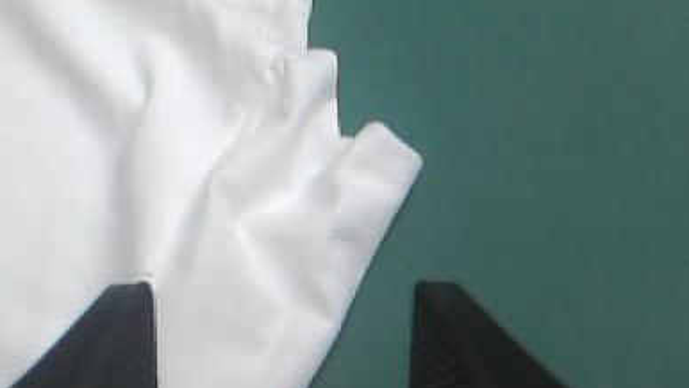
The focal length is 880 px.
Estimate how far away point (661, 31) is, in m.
0.369
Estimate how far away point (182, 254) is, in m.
0.322
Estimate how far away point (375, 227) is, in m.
0.324
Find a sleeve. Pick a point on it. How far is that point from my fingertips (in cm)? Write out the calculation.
Where the fingertips would meet: pixel (277, 345), depth ≈ 12.2 cm
Sleeve: pixel (368, 174), depth ≈ 33.2 cm
Forward = object depth - fingertip depth = 33.2 - 12.2 = 21.0 cm
Right of the fingertips ≈ 3.7 cm
Down from the fingertips ≈ -0.9 cm
Total distance = √(forward² + right² + down²) = √(21.0² + 3.7² + (-0.9)²) = 21.3 cm
